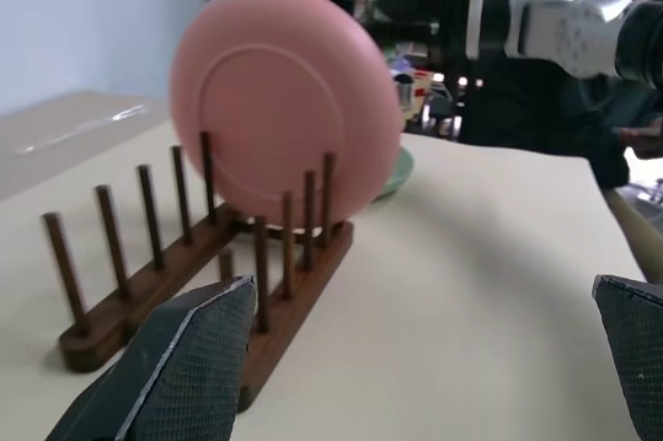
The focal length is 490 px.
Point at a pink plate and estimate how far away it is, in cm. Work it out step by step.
Location: (278, 75)
Opposite edges: (203, 11), (370, 200)
Span in pixels = √((370 − 203)² + (200 − 11)²) = 252 px
Real span ≈ 18.2 cm
Distance = focal length × real span / span in pixels = 490 × 18.2 / 252 = 35.4 cm
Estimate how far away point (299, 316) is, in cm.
32.8
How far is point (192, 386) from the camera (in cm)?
7.2
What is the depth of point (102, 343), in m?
0.28
